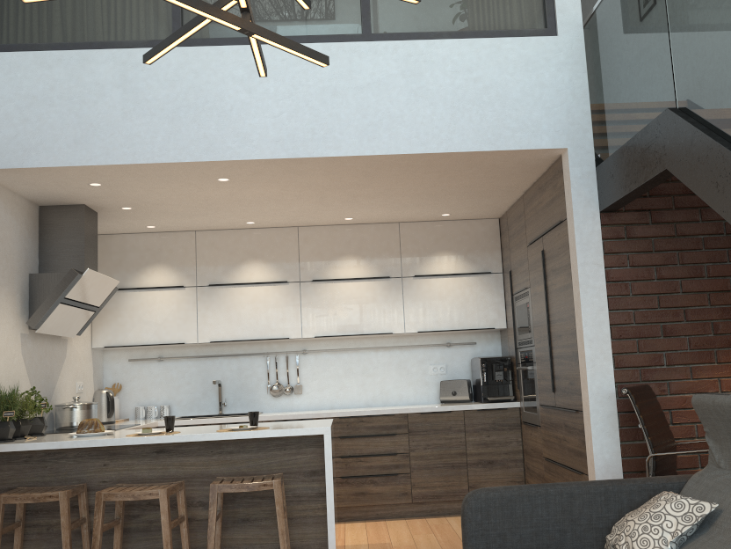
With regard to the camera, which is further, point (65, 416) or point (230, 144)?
point (65, 416)

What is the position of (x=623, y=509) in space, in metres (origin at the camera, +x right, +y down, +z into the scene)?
(1.02, 0.93, 3.07)

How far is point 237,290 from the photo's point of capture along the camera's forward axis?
653 cm

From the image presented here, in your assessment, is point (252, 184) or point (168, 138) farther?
point (252, 184)

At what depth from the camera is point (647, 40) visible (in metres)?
3.85

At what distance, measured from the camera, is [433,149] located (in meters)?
4.58

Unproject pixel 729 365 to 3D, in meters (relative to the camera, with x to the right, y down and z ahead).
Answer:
(2.11, 0.53, 4.47)

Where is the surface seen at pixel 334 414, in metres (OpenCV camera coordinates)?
(-0.24, 1.10, 6.15)

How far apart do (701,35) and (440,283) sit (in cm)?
356

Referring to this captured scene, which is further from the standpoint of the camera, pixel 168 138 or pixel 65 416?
pixel 65 416

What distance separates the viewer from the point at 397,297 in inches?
258

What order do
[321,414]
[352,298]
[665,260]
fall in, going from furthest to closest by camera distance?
1. [352,298]
2. [321,414]
3. [665,260]

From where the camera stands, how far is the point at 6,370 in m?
4.83

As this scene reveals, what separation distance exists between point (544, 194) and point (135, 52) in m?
2.72

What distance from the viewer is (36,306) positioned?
17.1 ft

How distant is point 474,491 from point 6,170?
3238 millimetres

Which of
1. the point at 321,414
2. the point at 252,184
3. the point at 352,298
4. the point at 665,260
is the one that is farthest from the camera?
the point at 352,298

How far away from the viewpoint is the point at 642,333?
4.48 meters

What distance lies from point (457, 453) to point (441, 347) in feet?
3.41

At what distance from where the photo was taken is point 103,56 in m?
4.61

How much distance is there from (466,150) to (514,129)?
1.03 feet

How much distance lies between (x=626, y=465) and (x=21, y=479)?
3.44 m

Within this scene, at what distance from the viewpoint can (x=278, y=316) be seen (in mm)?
6513
